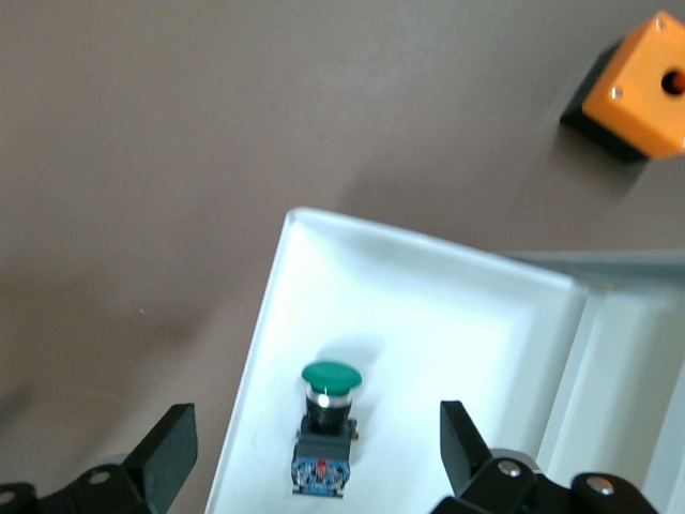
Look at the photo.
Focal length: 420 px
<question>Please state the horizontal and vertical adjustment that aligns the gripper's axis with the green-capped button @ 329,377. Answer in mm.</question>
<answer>2 millimetres right / 25 millimetres down</answer>
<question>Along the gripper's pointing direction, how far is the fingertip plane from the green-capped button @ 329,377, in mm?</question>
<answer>91 millimetres</answer>
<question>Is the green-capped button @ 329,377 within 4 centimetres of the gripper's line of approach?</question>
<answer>yes</answer>
